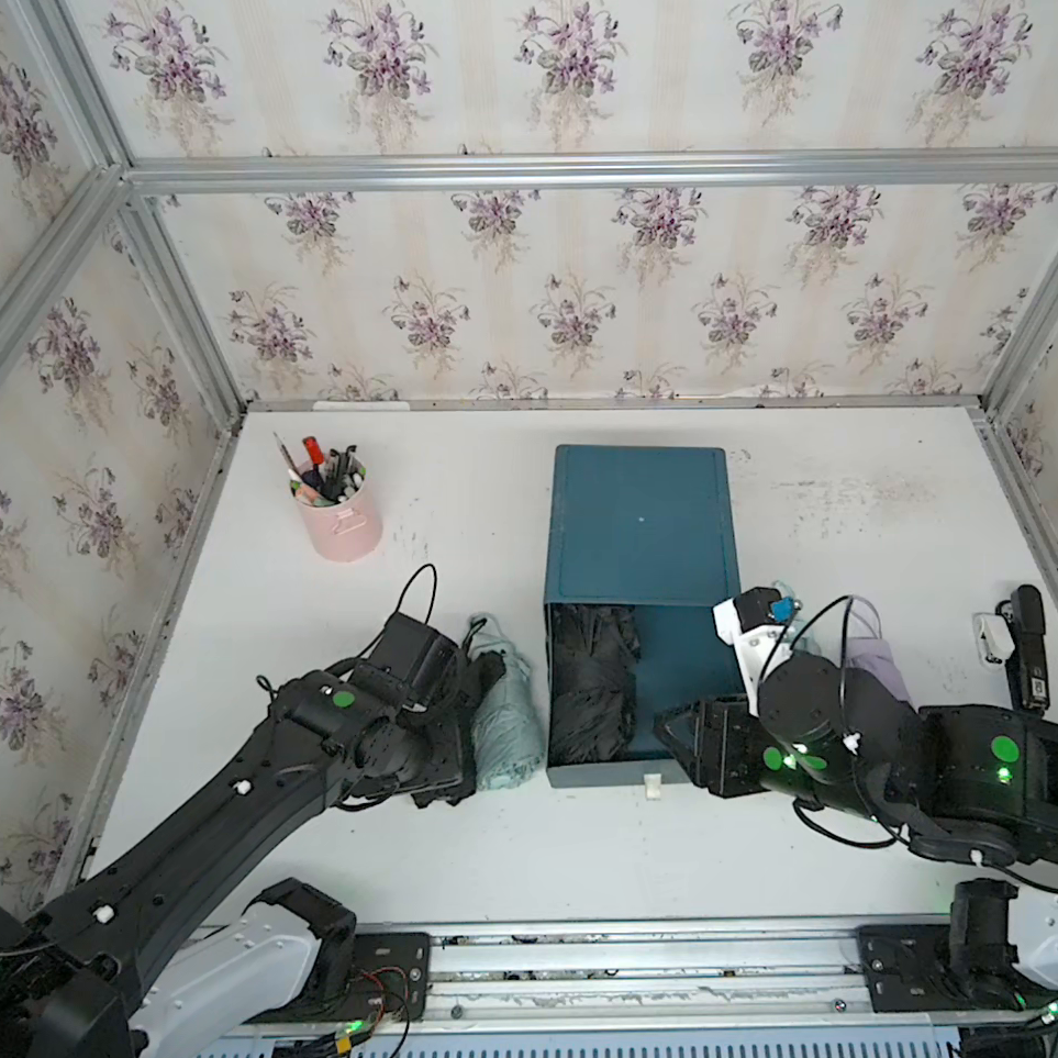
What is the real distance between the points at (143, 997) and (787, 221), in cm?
101.3
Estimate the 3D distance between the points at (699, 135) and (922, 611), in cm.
64.3
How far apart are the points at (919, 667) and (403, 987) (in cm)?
64.7
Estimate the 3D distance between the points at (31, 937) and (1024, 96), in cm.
117.1
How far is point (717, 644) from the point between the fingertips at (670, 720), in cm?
9.1
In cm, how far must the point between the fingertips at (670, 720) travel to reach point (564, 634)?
13.8
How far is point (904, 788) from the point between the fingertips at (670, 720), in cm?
22.6
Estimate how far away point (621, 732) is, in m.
0.705
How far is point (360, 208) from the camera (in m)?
1.026
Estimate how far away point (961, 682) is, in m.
0.944
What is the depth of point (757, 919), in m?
0.783
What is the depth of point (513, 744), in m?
0.842
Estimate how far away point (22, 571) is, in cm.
82.1
